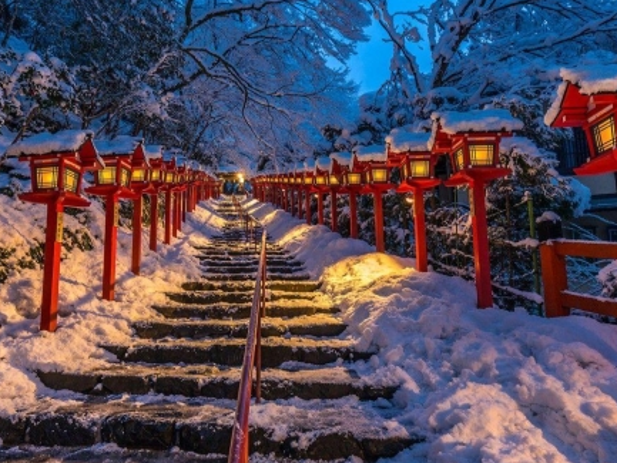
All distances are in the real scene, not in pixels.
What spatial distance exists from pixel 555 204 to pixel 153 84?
10166mm

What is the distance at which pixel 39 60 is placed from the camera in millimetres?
6085

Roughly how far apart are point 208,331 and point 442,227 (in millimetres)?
5034

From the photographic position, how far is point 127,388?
15.2ft

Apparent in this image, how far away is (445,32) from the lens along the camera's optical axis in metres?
13.2

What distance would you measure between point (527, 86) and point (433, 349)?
8480 millimetres

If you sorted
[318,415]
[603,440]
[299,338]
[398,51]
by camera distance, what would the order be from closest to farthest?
[603,440] → [318,415] → [299,338] → [398,51]

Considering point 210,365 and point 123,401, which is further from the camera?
point 210,365

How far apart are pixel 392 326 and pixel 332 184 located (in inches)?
293

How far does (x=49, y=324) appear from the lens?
17.4 ft

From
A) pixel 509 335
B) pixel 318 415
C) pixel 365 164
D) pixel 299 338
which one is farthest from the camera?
pixel 365 164

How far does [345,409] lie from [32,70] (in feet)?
20.7

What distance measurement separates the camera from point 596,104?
4316 millimetres

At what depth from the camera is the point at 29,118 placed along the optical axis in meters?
6.45

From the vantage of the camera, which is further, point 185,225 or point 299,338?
point 185,225

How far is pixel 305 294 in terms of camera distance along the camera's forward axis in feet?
27.4

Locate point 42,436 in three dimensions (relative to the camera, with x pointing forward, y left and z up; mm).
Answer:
(3716, 2445, -1883)

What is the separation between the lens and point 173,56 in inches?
441

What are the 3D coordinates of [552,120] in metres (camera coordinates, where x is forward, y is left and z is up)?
(4.59, -2.43, 1.12)

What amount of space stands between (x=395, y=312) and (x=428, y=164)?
3056 mm

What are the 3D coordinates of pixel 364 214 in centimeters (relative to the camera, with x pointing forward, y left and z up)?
(1376, -170, 54)

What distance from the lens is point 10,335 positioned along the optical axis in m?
5.03
